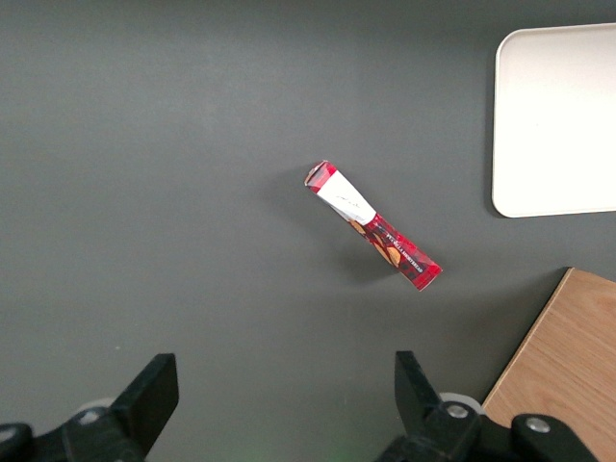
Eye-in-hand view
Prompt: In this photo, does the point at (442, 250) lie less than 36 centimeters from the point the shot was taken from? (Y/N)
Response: N

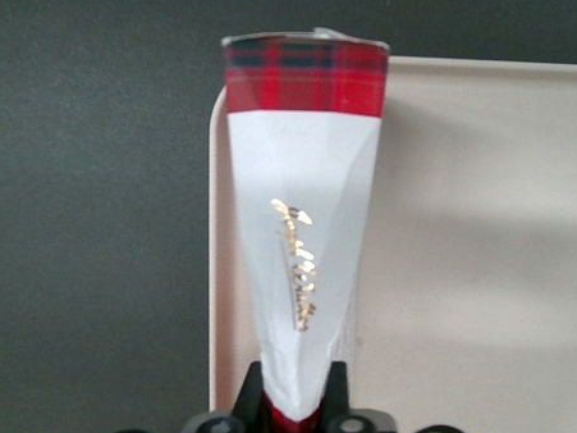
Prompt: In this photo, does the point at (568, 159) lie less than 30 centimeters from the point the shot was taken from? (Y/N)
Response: Y

